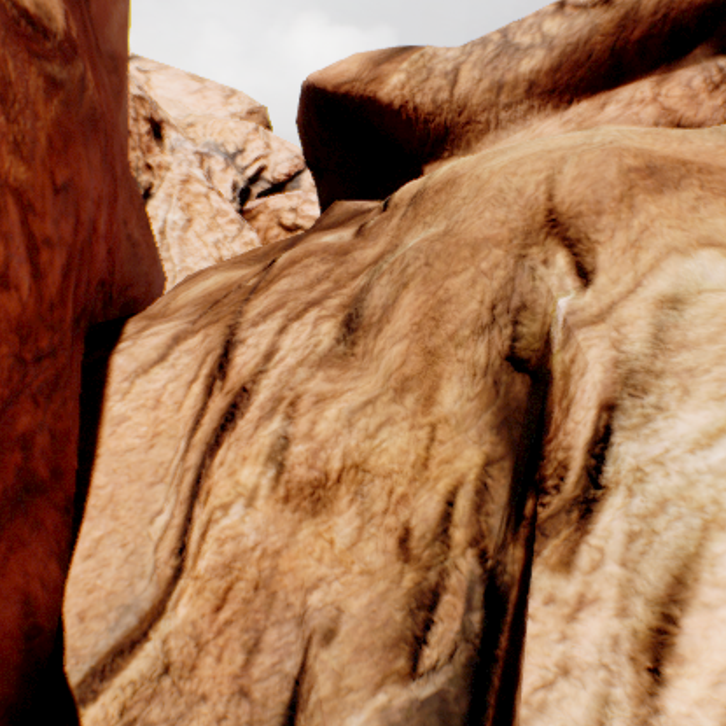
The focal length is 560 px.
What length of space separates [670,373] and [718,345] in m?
0.37

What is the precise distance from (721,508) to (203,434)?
12.3ft

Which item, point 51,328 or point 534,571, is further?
point 51,328

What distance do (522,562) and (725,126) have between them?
4464 millimetres

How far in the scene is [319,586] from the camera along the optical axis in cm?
422

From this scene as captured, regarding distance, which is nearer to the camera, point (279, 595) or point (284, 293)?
point (279, 595)

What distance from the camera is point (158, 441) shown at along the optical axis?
16.9 ft

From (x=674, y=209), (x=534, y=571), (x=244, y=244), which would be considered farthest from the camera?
(x=244, y=244)

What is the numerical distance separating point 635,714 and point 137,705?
11.2 ft

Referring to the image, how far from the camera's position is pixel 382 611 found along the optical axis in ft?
13.0

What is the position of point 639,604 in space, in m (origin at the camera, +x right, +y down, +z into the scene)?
(1.12, 0.95, 2.27)

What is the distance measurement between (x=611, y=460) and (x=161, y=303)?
5.36 metres

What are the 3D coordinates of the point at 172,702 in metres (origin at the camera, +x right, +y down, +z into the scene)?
(-1.24, 2.24, 4.32)

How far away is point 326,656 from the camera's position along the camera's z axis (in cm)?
394

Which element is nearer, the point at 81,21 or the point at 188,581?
the point at 188,581

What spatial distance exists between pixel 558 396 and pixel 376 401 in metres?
1.37

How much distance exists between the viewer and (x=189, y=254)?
31.8 m

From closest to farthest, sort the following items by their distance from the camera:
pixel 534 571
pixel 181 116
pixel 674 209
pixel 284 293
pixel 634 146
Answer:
pixel 534 571 < pixel 674 209 < pixel 634 146 < pixel 284 293 < pixel 181 116

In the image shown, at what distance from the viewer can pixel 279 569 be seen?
434 centimetres

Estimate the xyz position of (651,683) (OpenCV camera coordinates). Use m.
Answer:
(1.06, 1.14, 2.09)

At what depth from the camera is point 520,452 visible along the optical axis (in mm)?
3793

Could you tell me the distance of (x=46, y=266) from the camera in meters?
4.33

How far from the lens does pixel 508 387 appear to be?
155 inches
